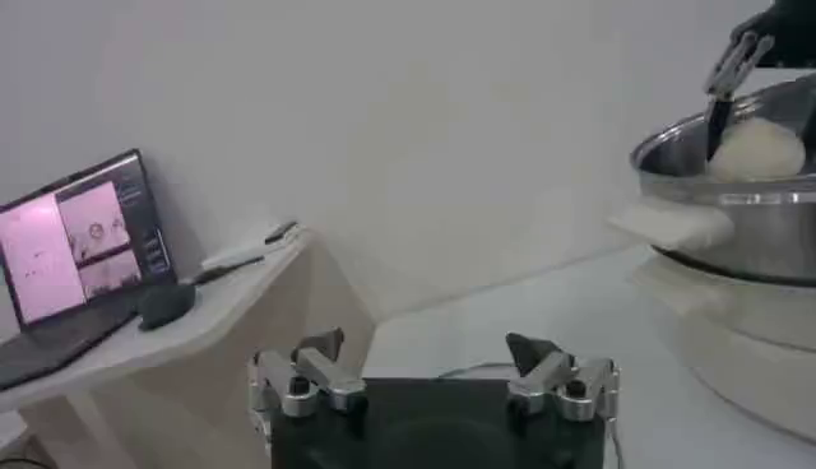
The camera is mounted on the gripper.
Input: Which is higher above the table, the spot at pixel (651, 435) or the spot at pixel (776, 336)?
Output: spot at pixel (776, 336)
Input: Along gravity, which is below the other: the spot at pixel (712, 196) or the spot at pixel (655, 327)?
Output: spot at pixel (655, 327)
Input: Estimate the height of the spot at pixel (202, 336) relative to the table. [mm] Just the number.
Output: 210
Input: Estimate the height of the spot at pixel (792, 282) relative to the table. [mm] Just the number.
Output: 159
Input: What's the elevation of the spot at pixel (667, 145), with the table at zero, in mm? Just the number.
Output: 210
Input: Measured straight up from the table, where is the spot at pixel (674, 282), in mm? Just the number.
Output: 141
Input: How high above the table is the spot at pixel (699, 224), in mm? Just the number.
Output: 203
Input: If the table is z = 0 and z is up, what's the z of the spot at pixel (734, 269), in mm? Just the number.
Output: 163
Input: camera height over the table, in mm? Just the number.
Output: 350
